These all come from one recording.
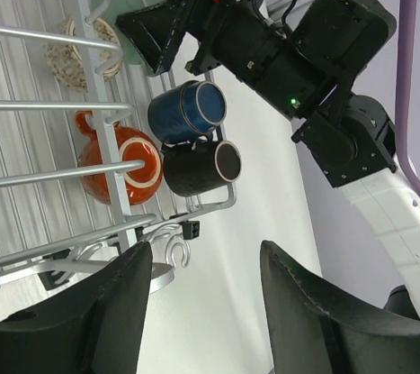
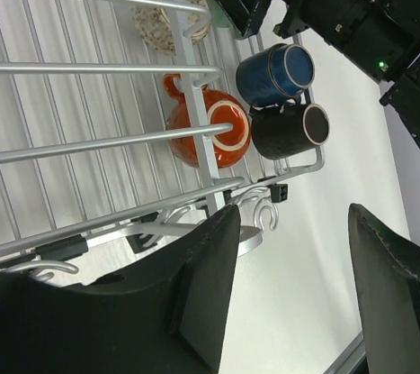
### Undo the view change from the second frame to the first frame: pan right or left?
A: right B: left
B

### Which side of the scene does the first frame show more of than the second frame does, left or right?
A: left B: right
B

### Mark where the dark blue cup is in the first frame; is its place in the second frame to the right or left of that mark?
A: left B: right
B

